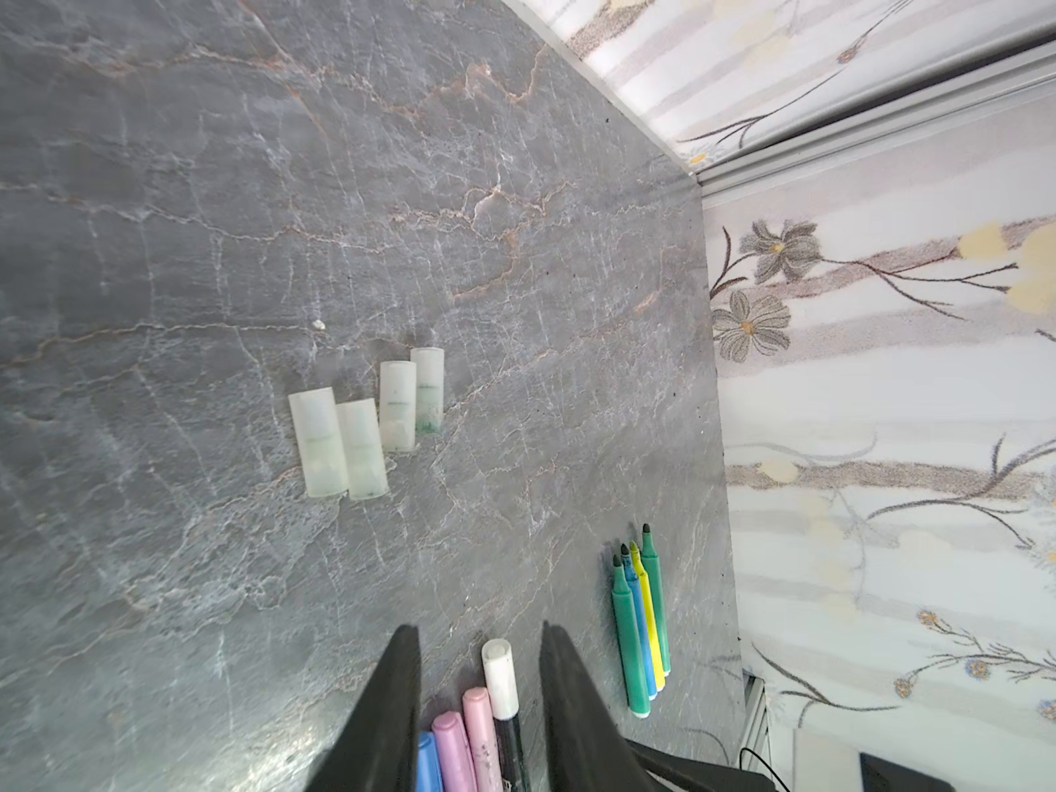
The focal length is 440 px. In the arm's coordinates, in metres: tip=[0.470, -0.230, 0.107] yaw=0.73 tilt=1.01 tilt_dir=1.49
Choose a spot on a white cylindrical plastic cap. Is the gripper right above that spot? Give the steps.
White cylindrical plastic cap: pixel (498, 655)
Where the gripper would land: (480, 647)
Offset right in the image ≈ 0.111 m
Offset up in the image ≈ -0.052 m
Image right, in the arm's axes = (cos(yaw), sin(yaw)) = (cos(0.73), sin(0.73)) = (0.745, 0.667)
Image up, in the arm's axes = (-sin(yaw), cos(yaw)) = (-0.667, 0.745)
Move = offset right × image right + offset up × image up = 0.111 × (0.745, 0.667) + (-0.052) × (-0.667, 0.745) = (0.117, 0.035) m
New position = tip + move = (0.470, -0.230) + (0.117, 0.035) = (0.587, -0.195) m
Distance to move = √(0.117² + 0.035²) = 0.122 m
Lined up (within 0.02 m)? 0.122 ≥ 0.02, so no
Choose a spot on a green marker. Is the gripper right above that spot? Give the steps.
Green marker: pixel (648, 546)
Where the gripper would land: (480, 647)
Offset right in the image ≈ 0.313 m
Offset up in the image ≈ -0.028 m (measured parallel to the ground, though from here the point appears above the landing spot)
Image right, in the arm's axes = (cos(yaw), sin(yaw)) = (cos(0.73), sin(0.73)) = (0.745, 0.667)
Image up, in the arm's axes = (-sin(yaw), cos(yaw)) = (-0.667, 0.745)
Move = offset right × image right + offset up × image up = 0.313 × (0.745, 0.667) + (-0.028) × (-0.667, 0.745) = (0.252, 0.188) m
New position = tip + move = (0.470, -0.230) + (0.252, 0.188) = (0.722, -0.042) m
Distance to move = √(0.252² + 0.188²) = 0.314 m
Lined up (within 0.02 m)? 0.314 ≥ 0.02, so no
